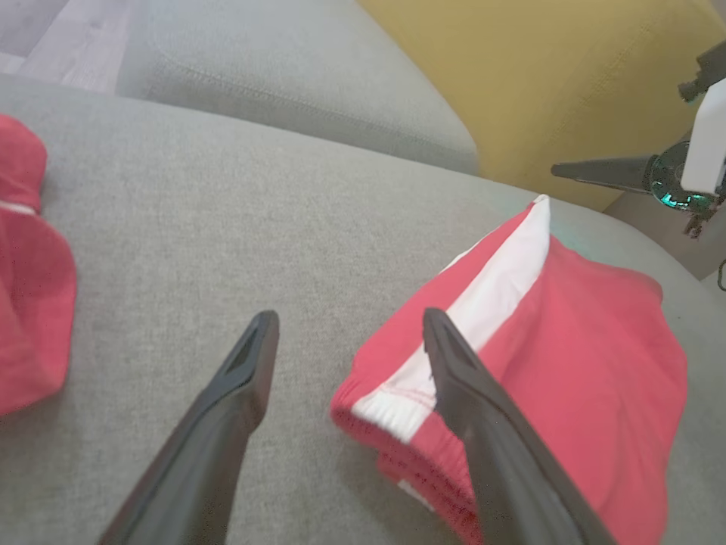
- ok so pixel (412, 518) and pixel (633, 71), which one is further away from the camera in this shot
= pixel (633, 71)
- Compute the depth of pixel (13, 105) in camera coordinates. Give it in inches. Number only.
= 7.6
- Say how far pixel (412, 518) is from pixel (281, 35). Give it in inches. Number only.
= 22.9
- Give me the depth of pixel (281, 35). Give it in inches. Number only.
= 20.0
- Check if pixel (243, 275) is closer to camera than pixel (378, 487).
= No
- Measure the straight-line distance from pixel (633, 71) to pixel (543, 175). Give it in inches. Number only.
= 7.3
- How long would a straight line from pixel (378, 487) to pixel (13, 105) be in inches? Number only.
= 11.0
